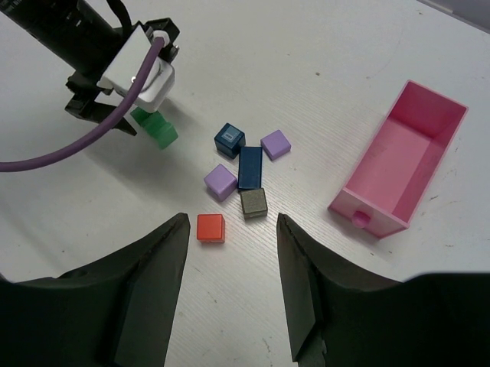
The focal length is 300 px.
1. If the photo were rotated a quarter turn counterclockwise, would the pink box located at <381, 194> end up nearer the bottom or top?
top
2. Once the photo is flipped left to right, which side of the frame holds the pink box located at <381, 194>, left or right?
left
